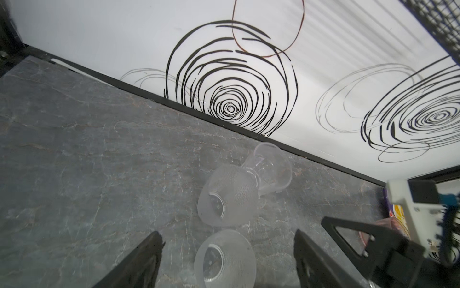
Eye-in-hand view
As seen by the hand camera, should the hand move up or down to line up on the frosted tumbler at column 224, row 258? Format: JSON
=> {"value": "down"}
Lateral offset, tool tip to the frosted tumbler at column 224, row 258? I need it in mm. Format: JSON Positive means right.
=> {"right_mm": -5}
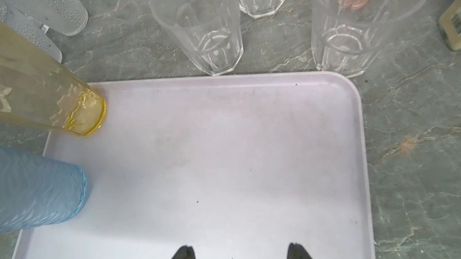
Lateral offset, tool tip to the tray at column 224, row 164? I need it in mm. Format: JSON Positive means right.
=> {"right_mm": -14}
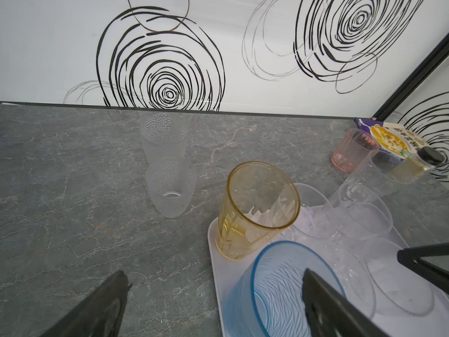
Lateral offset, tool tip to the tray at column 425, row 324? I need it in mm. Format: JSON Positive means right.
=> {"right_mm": 327}
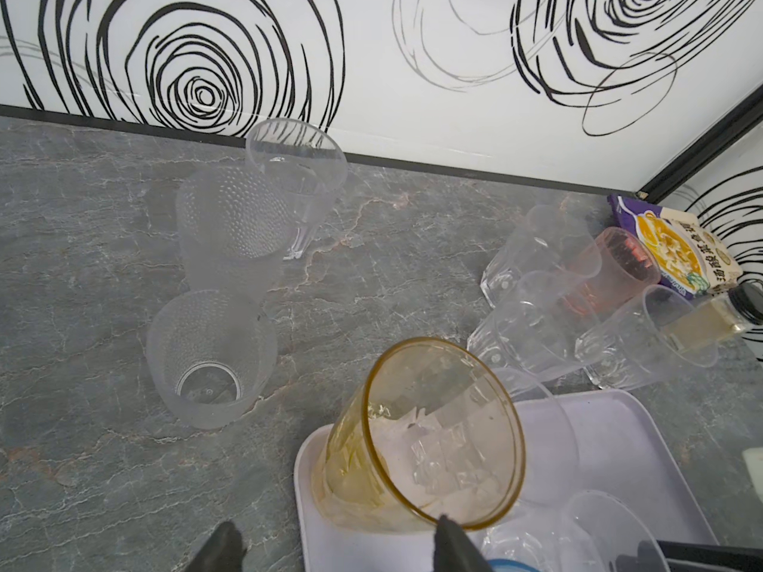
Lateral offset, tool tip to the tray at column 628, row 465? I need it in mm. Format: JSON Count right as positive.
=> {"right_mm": 284}
